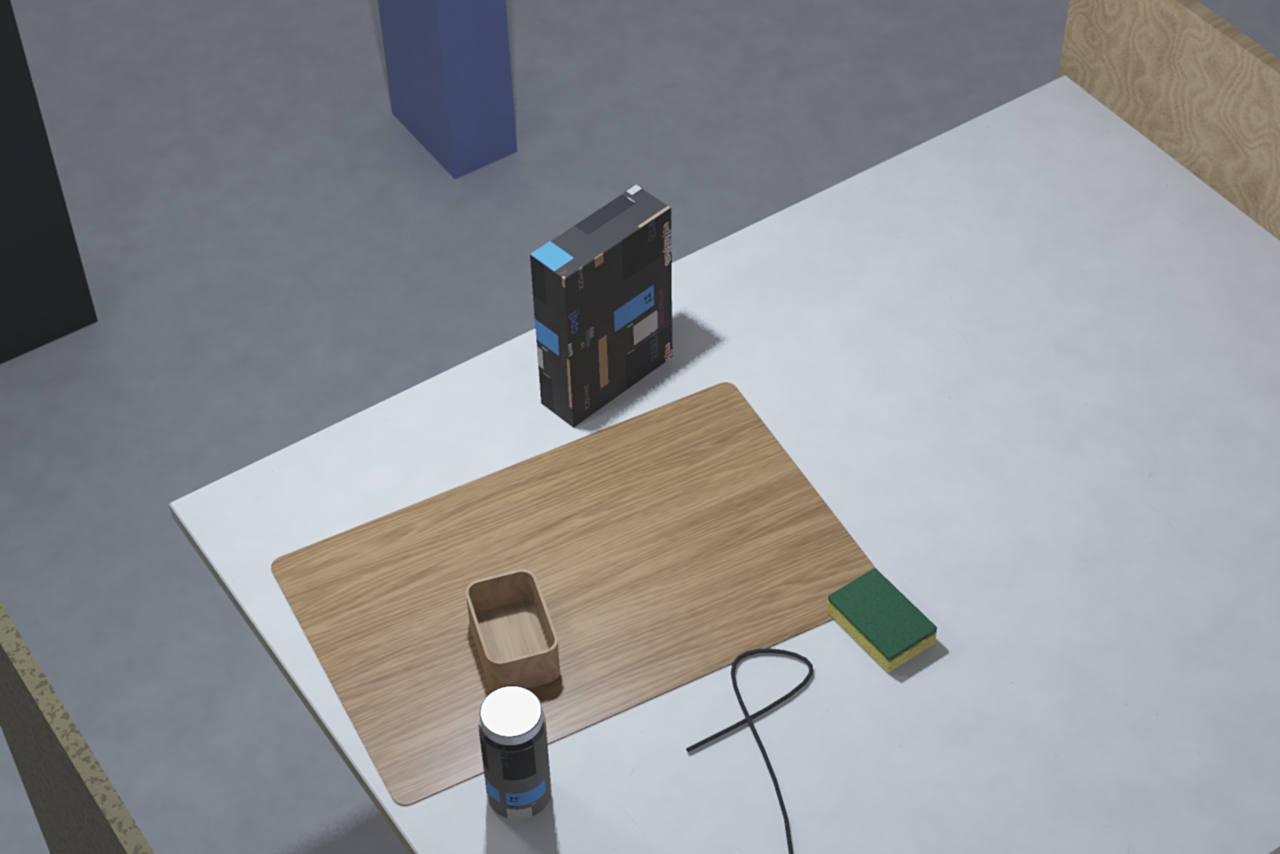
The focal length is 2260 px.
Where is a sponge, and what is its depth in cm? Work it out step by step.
Pixel: (882, 619)
Opposite edges: (847, 584), (916, 653)
Size in pixels = sqrt((916 - 847)^2 + (653 - 584)^2) = 98 px
Real size ≈ 10.6 cm
Distance = focal length * real size / size in pixels = 2260 * 10.6 / 98 = 244.4 cm
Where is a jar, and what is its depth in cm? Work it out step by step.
Pixel: (515, 753)
Opposite edges: (482, 756), (547, 749)
Size in pixels = sqrt((547 - 482)^2 + (756 - 749)^2) = 65 px
Real size ≈ 6.3 cm
Distance = focal length * real size / size in pixels = 2260 * 6.3 / 65 = 219.0 cm
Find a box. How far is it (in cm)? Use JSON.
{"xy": [603, 304], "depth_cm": 249.3}
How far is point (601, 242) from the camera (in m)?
2.45
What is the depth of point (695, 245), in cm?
412.5
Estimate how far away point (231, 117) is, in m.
4.40
